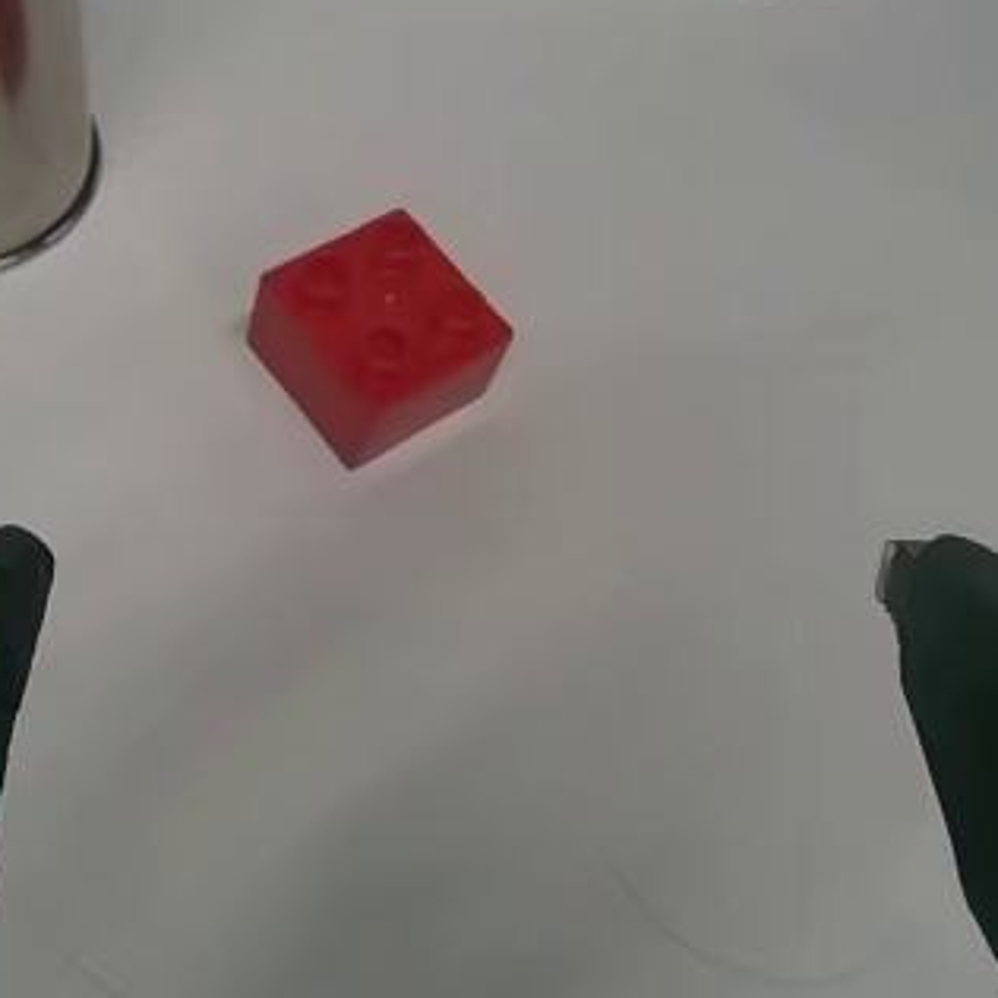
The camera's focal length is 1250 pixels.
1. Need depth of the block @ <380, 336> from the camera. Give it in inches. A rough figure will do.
8 in
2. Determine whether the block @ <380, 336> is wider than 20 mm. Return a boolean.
True
